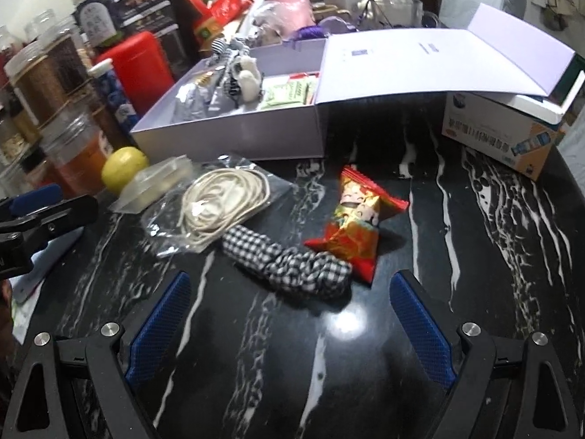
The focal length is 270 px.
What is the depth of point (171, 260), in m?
0.214
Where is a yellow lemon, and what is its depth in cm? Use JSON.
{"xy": [125, 161], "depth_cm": 25.7}
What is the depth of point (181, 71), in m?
0.427
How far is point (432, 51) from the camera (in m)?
0.244
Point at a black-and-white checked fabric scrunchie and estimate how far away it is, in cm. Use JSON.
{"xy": [292, 271], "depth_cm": 15.6}
